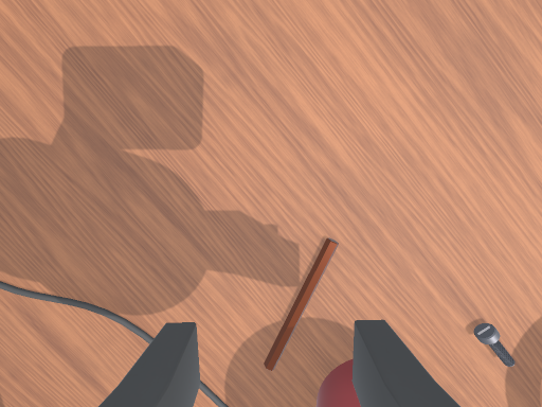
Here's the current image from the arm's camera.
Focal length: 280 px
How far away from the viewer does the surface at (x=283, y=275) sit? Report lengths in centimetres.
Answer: approximately 13.8 cm
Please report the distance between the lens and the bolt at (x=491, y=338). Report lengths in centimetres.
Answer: approximately 12.9 cm
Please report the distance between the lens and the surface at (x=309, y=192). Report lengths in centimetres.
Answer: approximately 13.1 cm
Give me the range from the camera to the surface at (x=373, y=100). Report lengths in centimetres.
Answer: approximately 12.3 cm
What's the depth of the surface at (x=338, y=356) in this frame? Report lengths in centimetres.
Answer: approximately 14.4 cm
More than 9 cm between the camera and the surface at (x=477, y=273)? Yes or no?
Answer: yes
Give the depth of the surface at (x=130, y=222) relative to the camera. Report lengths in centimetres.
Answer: approximately 13.7 cm
